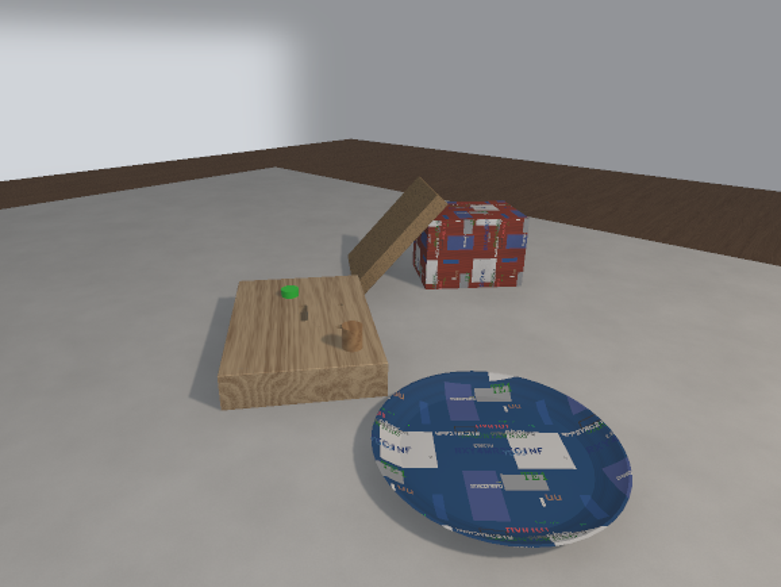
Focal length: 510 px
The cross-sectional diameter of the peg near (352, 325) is 1.5 centimetres.
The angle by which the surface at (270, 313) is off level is 0°.
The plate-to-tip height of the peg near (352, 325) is 1.7 centimetres.
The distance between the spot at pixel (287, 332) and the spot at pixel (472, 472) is 16.8 centimetres.
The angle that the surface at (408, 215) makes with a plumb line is 41°.
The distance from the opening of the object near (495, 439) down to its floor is 0.9 centimetres.
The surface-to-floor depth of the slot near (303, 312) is 0.7 centimetres.
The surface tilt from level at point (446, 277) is 90°.
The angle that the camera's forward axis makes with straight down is 66°.
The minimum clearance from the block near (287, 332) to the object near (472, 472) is 1.2 centimetres.
